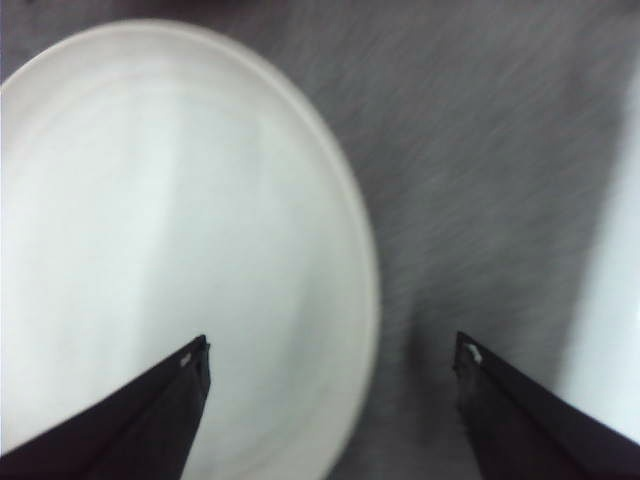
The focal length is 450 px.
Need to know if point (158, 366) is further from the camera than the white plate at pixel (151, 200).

No.

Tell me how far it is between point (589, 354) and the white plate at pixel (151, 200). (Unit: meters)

Around 0.180 meters, point to point.

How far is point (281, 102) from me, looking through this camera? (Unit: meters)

Roughly 0.181 meters.

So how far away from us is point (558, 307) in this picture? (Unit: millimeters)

About 152 millimeters.

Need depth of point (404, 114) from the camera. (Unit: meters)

Close to 0.167 meters.

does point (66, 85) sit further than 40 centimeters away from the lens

No.

